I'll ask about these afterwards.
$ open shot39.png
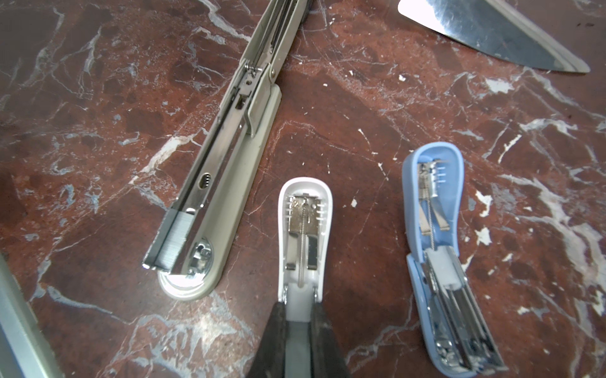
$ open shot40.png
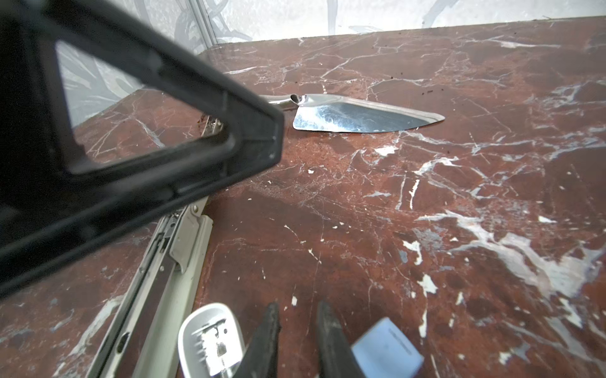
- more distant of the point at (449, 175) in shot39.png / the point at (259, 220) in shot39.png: point at (259, 220) in shot39.png
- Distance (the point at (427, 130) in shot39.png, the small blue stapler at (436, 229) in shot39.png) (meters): 0.081
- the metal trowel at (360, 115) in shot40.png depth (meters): 0.239
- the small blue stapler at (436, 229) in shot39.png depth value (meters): 0.119
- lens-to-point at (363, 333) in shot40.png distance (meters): 0.121
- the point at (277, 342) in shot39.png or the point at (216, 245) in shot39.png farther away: point at (216, 245) in shot39.png
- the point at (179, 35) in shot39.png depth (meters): 0.201
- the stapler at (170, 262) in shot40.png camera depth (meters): 0.146
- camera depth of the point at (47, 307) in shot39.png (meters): 0.126
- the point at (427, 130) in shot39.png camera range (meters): 0.163
